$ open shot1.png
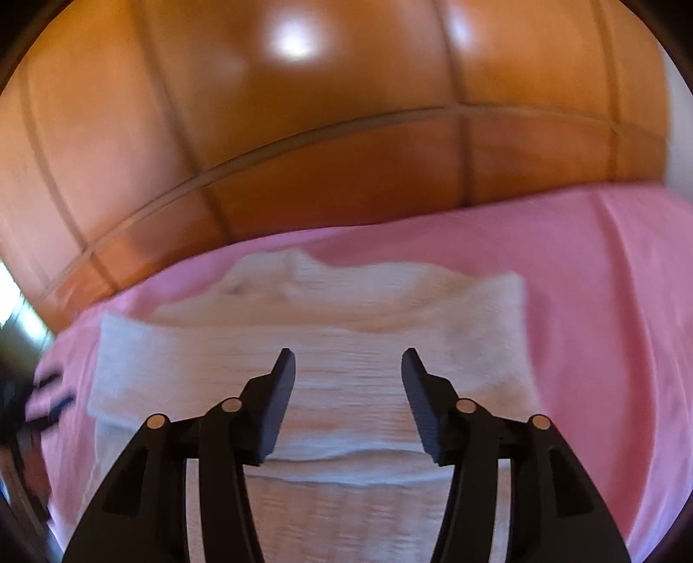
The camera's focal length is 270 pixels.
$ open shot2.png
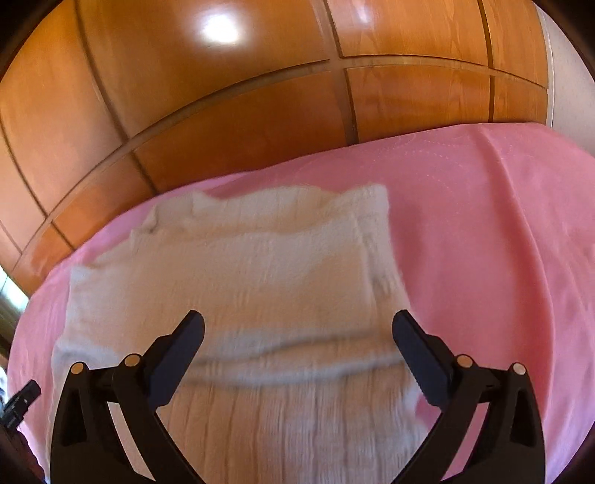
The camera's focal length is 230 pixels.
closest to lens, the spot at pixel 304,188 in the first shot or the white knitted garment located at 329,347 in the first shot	The white knitted garment located at 329,347 in the first shot.
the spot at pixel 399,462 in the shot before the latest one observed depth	0.14 metres.
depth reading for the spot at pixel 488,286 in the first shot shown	0.21 metres.
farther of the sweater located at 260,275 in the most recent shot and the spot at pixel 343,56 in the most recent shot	The spot at pixel 343,56 in the most recent shot.
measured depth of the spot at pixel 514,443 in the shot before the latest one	0.06 metres.
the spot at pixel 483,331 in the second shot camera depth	0.11 metres.
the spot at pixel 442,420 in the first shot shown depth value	0.07 metres.
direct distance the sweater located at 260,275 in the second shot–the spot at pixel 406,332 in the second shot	0.11 metres.
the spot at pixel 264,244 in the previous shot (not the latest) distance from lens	0.37 metres.
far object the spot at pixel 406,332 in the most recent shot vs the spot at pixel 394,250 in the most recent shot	The spot at pixel 394,250 in the most recent shot.
